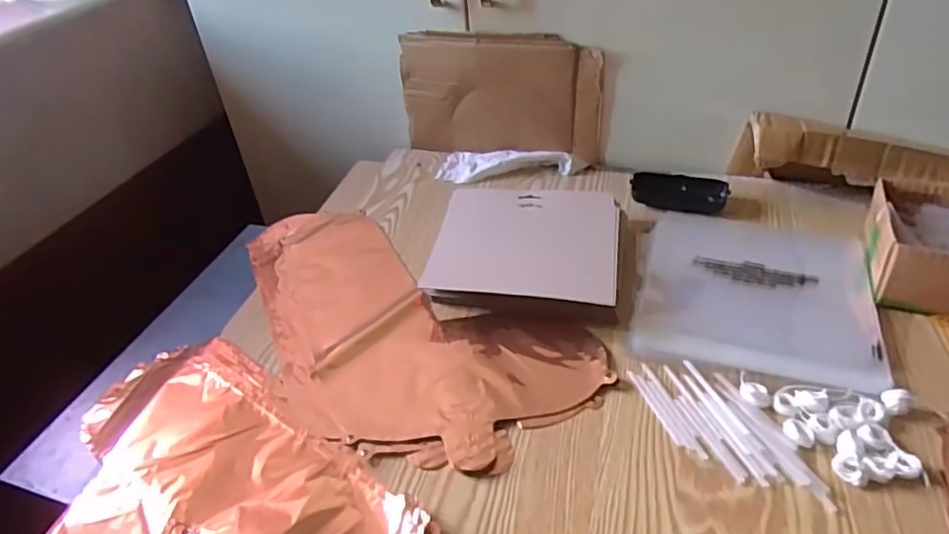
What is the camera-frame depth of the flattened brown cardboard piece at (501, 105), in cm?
82.2
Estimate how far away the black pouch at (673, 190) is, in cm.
72.9
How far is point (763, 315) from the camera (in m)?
0.588
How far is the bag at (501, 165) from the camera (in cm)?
82.3
